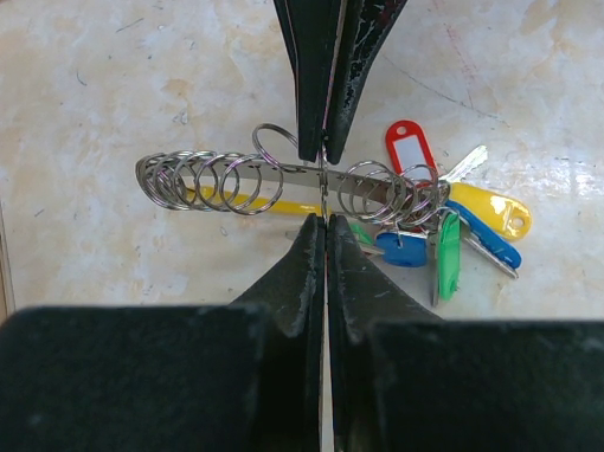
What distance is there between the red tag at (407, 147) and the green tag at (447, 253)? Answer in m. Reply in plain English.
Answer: Taking depth into account, the red tag at (407, 147) and the green tag at (447, 253) are 0.072 metres apart.
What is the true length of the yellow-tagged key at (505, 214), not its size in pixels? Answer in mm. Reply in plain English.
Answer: Taking its longest dimension, the yellow-tagged key at (505, 214) measures about 41 millimetres.
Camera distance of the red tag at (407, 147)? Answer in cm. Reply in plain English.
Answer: Along the camera's viewing axis, the red tag at (407, 147) is 26.5 centimetres out.
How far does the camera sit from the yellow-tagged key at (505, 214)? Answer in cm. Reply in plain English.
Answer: The distance between the lens and the yellow-tagged key at (505, 214) is 23.9 centimetres.
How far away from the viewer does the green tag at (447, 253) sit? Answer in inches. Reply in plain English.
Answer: Along the camera's viewing axis, the green tag at (447, 253) is 8.5 inches out.
